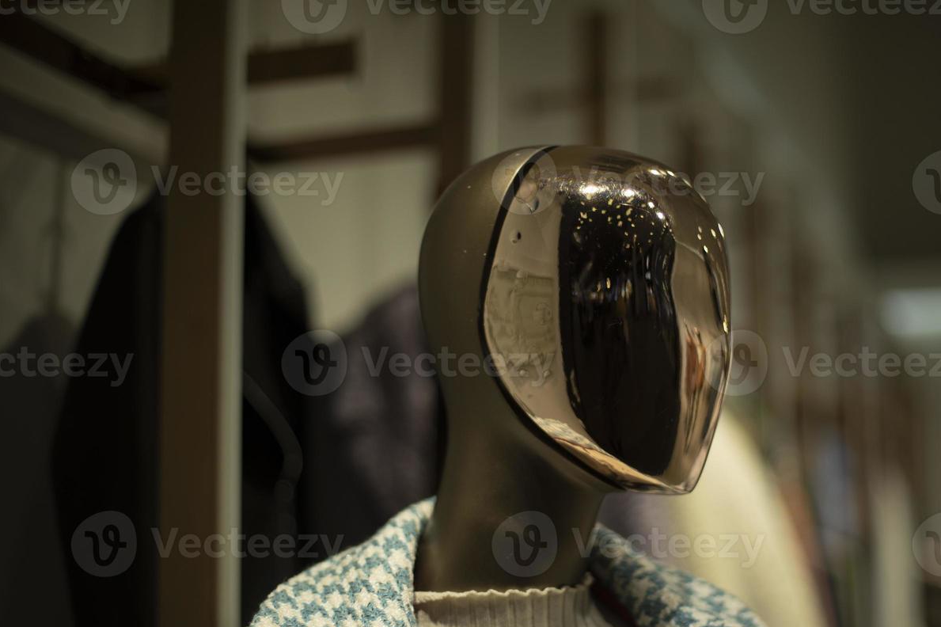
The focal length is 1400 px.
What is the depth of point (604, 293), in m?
1.01
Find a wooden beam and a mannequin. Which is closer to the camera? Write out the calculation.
Wooden beam: pixel (282, 64), depth ≈ 140.3 cm
Mannequin: pixel (583, 339), depth ≈ 101.1 cm
Depths: 101.1 < 140.3
Closer: mannequin
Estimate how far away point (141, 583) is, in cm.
122.9
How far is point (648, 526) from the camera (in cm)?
153.6
